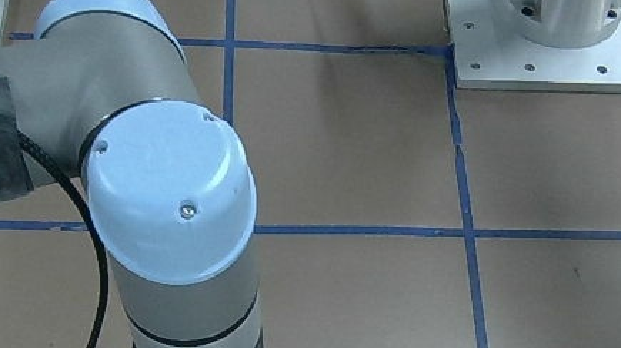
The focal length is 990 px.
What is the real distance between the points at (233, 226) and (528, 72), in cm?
71.1
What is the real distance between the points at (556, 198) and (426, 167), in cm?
13.5
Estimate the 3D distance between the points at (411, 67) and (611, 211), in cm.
26.8
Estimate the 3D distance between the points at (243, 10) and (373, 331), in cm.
42.5
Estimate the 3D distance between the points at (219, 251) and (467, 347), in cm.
49.6
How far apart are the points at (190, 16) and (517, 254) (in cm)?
45.1
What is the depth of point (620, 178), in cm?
103.2
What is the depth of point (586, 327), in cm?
93.7
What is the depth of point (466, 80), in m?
1.080
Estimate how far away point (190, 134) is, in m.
0.458
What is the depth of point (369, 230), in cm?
98.3
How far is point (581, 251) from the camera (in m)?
0.979
